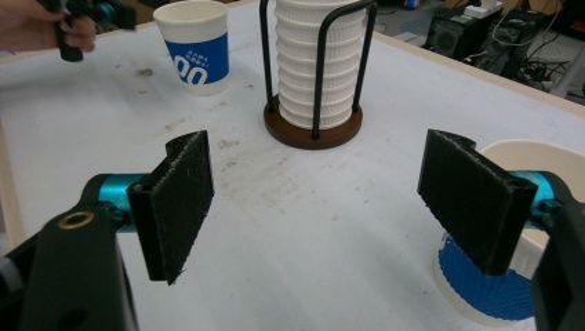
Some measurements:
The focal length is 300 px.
Operator: How far back from the lens is the spot at (243, 232)?
Robot: ~22.9 cm
Operator: Estimate depth: the spot at (374, 179).
Robot: ~26.7 cm
Operator: Estimate how far the spot at (243, 232) lies from the spot at (538, 213) in the physical scene.
Robot: ~18.7 cm
Operator: Which of the spot at (80, 186) and the spot at (538, 213) is the camera farther from?
Robot: The spot at (80, 186)
